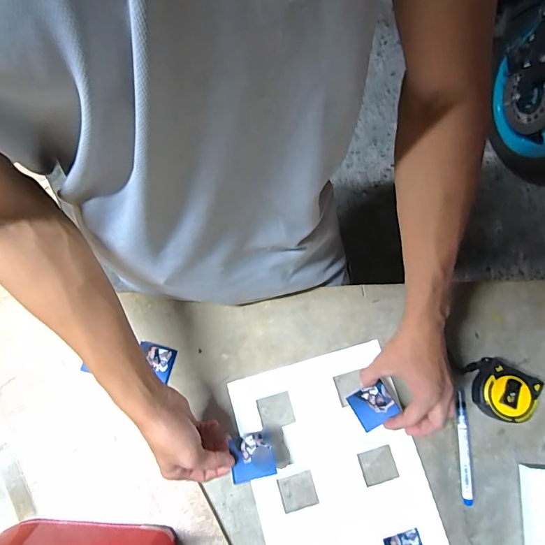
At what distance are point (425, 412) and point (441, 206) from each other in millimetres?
216

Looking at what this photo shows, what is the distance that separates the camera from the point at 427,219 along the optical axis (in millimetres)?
360

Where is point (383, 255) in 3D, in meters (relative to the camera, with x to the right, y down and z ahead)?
(0.396, -0.061, 1.384)

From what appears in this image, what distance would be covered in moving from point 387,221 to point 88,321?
120.7 cm

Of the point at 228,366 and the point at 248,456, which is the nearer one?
the point at 248,456

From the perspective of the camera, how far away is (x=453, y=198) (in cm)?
34.5

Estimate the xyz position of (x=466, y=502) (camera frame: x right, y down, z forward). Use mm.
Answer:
(236, 280, 473)

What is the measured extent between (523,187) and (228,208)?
1519 mm

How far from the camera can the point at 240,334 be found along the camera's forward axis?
0.523 metres

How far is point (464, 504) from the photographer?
47.6 centimetres

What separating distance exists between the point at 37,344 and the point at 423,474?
52.8cm

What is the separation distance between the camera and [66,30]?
16.6cm

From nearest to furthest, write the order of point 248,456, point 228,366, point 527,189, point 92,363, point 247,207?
point 247,207, point 92,363, point 248,456, point 228,366, point 527,189

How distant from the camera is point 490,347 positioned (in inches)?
20.26

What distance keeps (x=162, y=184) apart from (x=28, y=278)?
159mm

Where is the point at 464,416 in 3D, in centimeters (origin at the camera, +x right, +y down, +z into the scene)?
(24.4, 18.3, 49.3)

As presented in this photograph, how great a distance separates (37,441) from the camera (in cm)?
49.2

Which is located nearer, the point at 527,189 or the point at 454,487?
the point at 454,487

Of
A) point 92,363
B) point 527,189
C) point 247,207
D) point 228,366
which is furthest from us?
point 527,189

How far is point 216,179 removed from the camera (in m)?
0.288

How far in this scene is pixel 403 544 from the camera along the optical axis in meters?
0.465

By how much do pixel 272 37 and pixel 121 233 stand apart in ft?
0.773

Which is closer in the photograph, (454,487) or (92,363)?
(92,363)
